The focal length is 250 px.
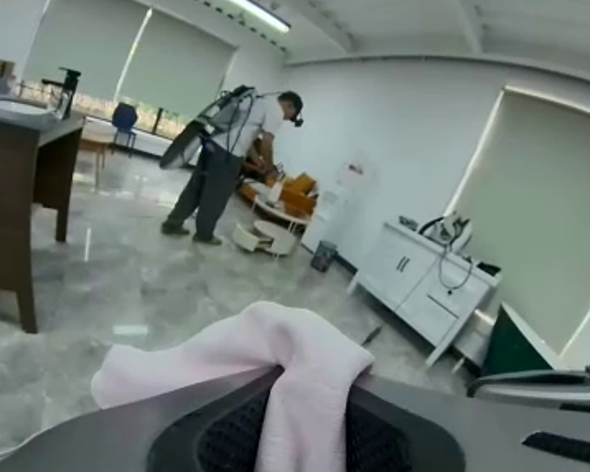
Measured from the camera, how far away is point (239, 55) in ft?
13.515

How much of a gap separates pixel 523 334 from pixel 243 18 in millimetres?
5501

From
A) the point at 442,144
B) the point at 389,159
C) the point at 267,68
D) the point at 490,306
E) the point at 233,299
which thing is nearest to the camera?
the point at 233,299

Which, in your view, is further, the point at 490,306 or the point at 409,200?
the point at 409,200

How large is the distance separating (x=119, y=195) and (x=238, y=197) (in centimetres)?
202.9

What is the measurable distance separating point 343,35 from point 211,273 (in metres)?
3.622

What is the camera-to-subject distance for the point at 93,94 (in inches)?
129.15

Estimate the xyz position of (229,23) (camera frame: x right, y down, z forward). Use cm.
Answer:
(-119.2, -390.4, 376.8)

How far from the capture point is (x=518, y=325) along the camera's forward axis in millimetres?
1200

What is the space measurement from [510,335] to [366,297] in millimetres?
1353

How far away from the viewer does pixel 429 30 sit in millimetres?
2149

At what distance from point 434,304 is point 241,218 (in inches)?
90.44

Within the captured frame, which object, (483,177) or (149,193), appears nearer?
(483,177)

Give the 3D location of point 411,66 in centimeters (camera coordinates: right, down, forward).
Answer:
(144.1, -212.8, 264.6)

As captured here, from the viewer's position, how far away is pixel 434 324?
1.664 meters

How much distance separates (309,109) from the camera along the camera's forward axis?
12.867ft

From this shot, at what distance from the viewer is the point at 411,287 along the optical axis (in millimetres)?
1856

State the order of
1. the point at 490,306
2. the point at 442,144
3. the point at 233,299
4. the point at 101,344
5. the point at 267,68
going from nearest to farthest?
the point at 101,344, the point at 233,299, the point at 490,306, the point at 442,144, the point at 267,68

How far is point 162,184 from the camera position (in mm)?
2993

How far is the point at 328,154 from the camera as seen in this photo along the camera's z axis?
11.357ft

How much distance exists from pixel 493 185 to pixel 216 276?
99.48 inches

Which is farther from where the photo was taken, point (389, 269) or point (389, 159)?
point (389, 159)

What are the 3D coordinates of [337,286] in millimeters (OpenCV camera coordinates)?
(405, 484, 2356)
